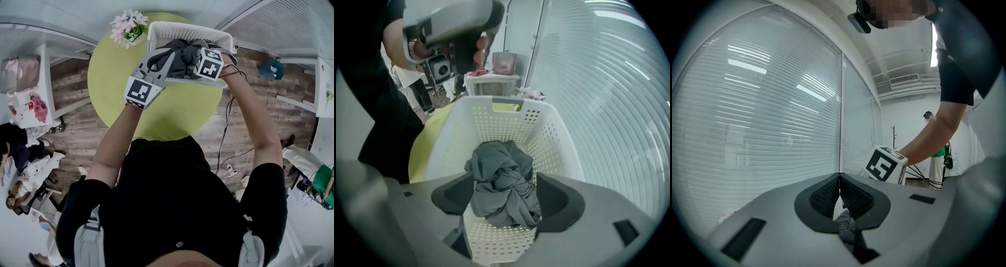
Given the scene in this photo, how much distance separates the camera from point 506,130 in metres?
0.265

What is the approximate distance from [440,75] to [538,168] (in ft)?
1.117

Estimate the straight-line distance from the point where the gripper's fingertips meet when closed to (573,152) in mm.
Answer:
144

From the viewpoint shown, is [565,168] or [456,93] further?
[456,93]

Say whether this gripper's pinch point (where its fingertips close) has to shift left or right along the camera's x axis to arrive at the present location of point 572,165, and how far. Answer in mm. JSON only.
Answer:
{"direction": "right", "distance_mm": 141}

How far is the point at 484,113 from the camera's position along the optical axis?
21.4cm

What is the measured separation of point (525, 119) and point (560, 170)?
0.163 metres

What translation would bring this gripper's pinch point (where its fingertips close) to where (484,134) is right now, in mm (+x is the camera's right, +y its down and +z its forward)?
(-63, -46, 175)

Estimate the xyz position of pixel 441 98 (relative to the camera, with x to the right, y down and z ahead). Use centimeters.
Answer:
(-170.6, -96.3, 175.7)

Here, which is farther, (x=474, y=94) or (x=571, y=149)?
(x=474, y=94)

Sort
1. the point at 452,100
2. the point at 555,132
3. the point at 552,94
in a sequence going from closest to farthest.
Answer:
the point at 555,132 → the point at 552,94 → the point at 452,100

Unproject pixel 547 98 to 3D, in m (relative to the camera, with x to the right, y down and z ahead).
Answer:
(0.288, -0.229, 0.457)

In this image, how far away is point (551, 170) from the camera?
17.7cm

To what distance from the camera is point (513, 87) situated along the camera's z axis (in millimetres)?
885

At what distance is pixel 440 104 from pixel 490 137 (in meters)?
2.176

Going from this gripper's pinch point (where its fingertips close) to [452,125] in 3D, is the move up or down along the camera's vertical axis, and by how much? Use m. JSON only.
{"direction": "up", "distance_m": 0.070}

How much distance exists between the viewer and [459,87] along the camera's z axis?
166.2 centimetres

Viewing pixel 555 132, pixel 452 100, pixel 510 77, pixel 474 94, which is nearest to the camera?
pixel 555 132

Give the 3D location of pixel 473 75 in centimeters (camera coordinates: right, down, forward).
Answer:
(-33.0, -62.4, 72.0)

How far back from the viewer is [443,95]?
184.1 centimetres

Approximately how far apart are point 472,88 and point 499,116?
2.712 ft

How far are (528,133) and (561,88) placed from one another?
0.325m

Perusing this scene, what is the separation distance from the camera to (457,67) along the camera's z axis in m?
0.099

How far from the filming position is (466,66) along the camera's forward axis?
0.099 metres

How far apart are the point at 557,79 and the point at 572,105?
181 millimetres

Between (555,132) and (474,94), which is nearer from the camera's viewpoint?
(555,132)

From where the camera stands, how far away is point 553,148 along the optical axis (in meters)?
0.180
